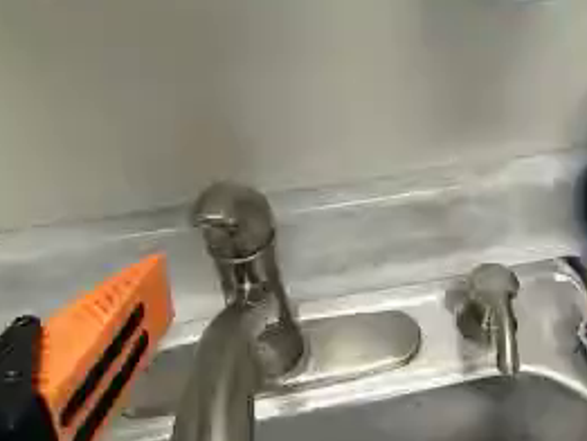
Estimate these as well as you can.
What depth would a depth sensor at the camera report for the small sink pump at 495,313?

About 42.4 cm

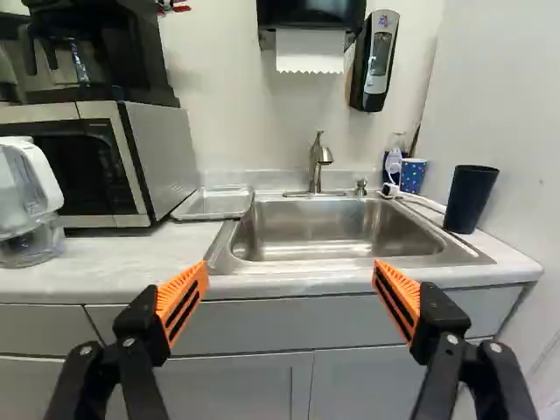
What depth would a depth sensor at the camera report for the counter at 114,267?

About 42.2 cm

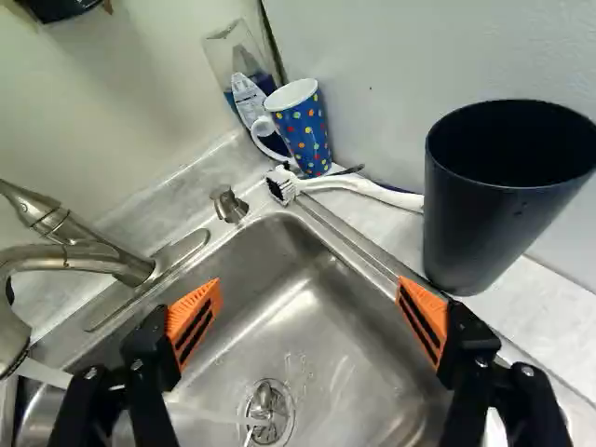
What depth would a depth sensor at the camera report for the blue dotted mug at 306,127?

About 34.6 cm

